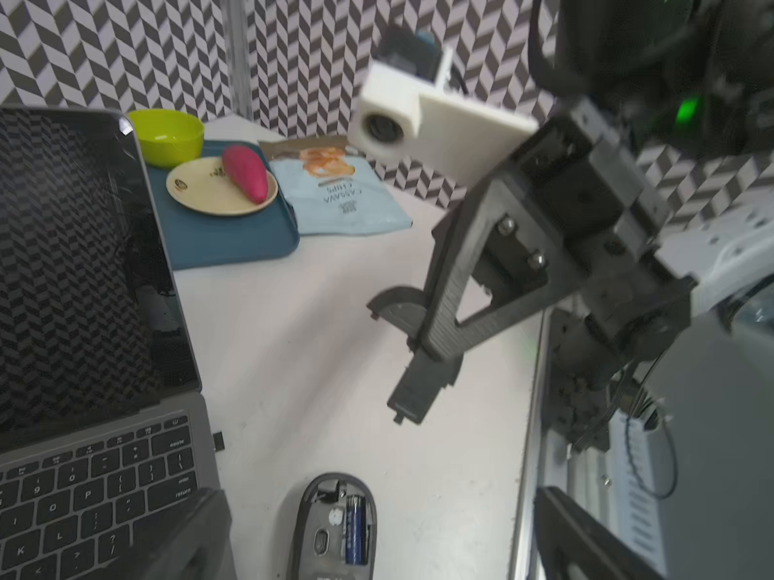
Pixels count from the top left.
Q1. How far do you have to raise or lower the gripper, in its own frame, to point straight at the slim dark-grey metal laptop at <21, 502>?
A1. A correction of 124 mm down.

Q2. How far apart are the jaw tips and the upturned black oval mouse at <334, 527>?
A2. The fingertips are 178 mm from the upturned black oval mouse at <334, 527>.

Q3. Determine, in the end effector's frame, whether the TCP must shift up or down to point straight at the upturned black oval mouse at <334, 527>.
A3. For pointing at the upturned black oval mouse at <334, 527>, the required vertical shift in the gripper frame is down.

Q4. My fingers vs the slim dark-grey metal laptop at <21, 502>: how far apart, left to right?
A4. 222 mm left or so.

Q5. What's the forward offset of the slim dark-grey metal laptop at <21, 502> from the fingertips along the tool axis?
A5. 75 mm in the pointing direction.

